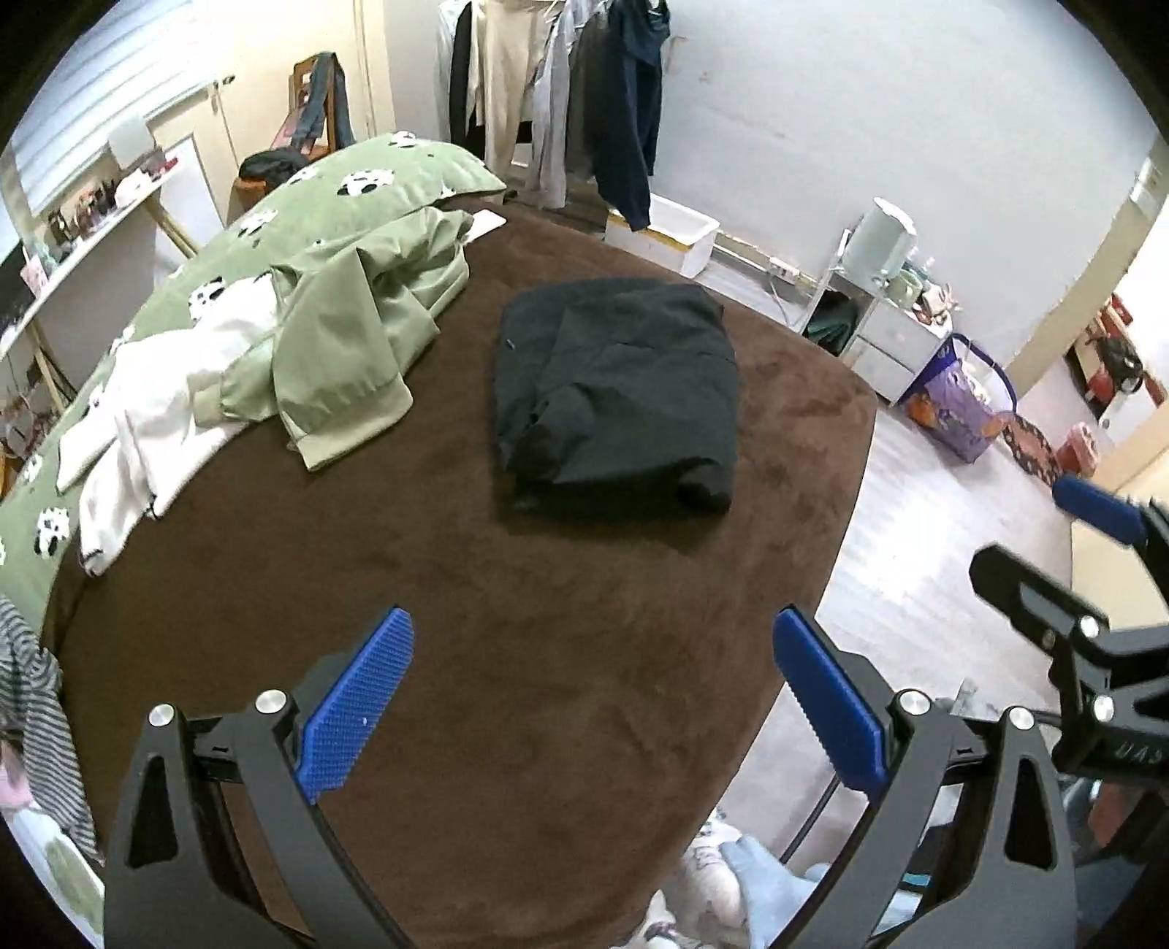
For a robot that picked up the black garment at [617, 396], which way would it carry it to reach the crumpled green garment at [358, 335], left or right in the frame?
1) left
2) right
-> 1)
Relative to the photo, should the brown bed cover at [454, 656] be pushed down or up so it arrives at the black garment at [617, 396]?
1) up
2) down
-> 1)
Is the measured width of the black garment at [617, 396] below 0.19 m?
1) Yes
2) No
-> 2)
